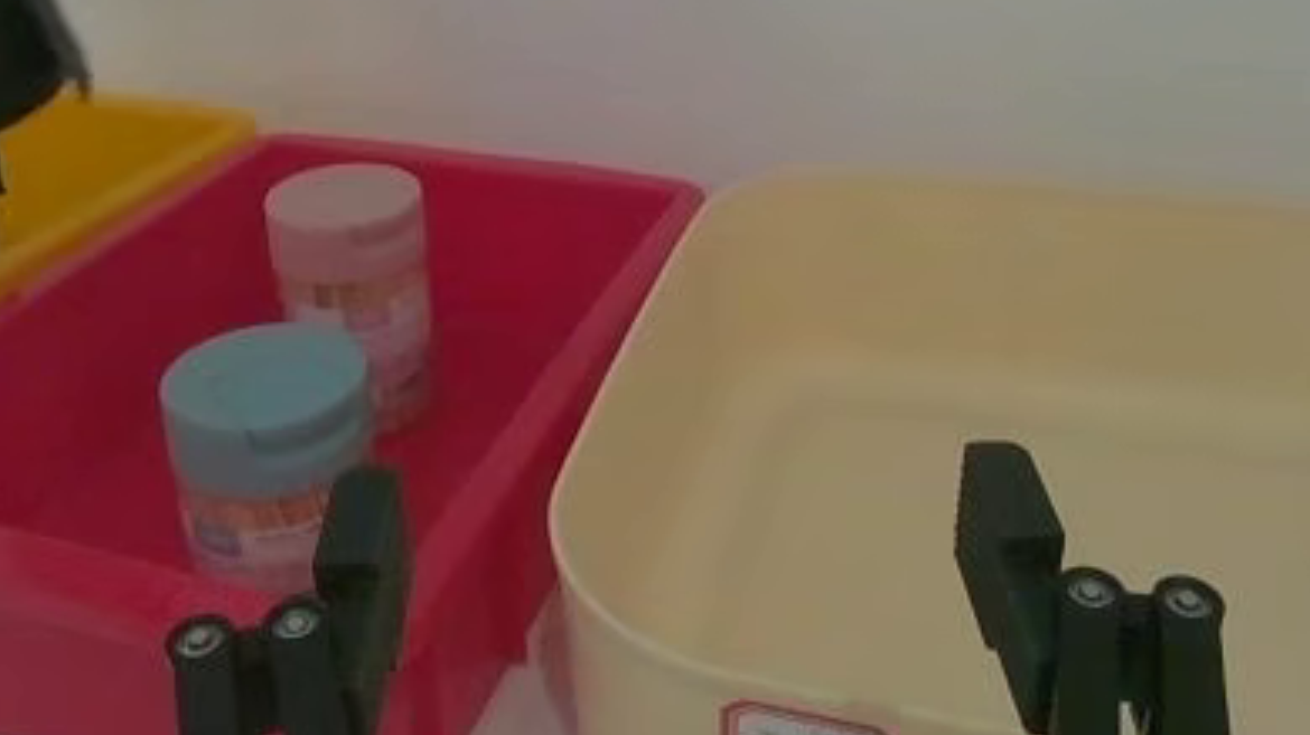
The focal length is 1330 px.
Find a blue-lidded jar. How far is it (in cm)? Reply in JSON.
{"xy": [270, 401], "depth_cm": 31.2}
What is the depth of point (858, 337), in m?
0.47
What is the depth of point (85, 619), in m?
0.27
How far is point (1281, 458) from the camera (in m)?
0.42
